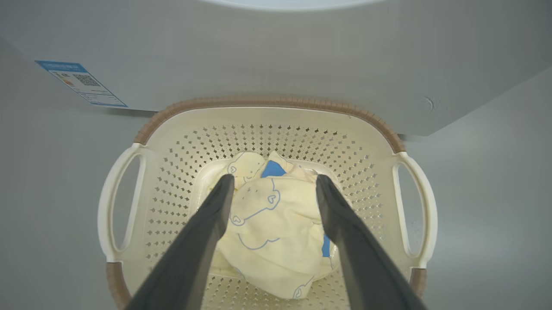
Prompt: Can you tell how much farther the camera is from the surface at x=466, y=92 than from the surface at x=372, y=262?
Response: 17.2 centimetres.

Prompt: quick check: the surface at x=248, y=154 or the surface at x=392, y=48 closer to cam?
Response: The surface at x=392, y=48.

Prompt: Find the distance between the surface at x=234, y=154 and the camera.
Response: 33.2 centimetres.

Prompt: Depth difference? the surface at x=47, y=284 vs. the surface at x=175, y=39.
Response: 7.9 centimetres.

Prompt: How far would I have to move to get from the surface at x=47, y=284 to the surface at x=234, y=154 in a straight line?
Response: 32.3 centimetres.

Prompt: How far do you reckon the surface at x=175, y=39 is from the surface at x=466, y=92?
Response: 31.6 centimetres.

Prompt: Not the pixel distance, the real one: how far is the surface at x=248, y=154 from the surface at x=372, y=262?
Response: 27.2 centimetres.

